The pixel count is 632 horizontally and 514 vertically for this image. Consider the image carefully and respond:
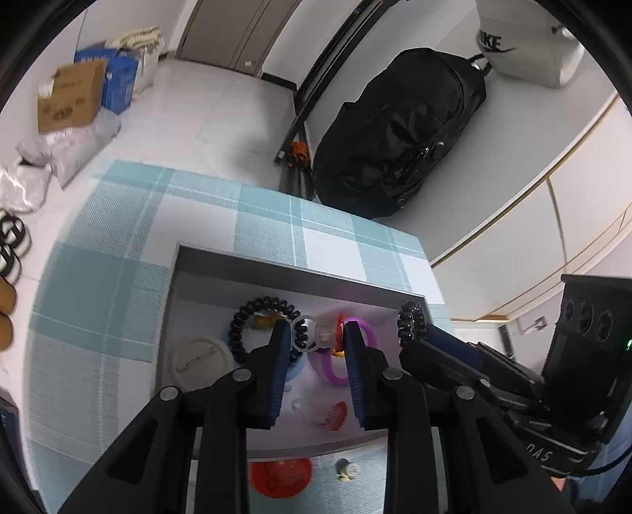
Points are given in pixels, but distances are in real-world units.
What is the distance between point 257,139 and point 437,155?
0.990 meters

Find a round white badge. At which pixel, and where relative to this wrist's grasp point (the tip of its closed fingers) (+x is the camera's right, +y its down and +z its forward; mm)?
[202,361], offset (-69, 22, 1)

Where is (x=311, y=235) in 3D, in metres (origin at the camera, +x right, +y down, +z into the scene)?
(-0.004, -0.036, 0.254)

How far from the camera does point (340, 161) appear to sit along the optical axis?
1.540 feet

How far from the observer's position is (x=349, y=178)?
0.465 meters

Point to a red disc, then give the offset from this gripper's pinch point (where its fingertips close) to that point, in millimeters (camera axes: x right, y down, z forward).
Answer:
(280,475), offset (-21, 95, -20)

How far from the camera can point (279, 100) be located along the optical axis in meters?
1.563

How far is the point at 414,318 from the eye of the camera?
0.132m

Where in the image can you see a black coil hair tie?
(245, 316)

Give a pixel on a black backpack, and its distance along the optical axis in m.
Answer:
[402,130], 0.353 m

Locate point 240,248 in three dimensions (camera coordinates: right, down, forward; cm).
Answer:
(-6.4, -1.8, 20.1)

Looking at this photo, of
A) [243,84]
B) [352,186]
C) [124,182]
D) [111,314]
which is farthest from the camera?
[243,84]

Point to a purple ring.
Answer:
(329,369)

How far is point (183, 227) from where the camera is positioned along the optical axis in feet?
0.591

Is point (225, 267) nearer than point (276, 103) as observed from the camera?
Yes

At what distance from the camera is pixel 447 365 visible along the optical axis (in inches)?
4.13

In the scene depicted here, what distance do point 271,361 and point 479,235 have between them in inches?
17.52

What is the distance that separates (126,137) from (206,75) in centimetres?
114.9

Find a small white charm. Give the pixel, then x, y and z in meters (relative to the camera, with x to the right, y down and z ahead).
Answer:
(347, 469), at (0.023, 0.142, 0.128)

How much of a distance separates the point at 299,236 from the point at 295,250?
20 millimetres

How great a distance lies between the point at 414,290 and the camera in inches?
11.53

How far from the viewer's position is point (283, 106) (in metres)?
1.521

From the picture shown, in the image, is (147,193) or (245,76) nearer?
(147,193)
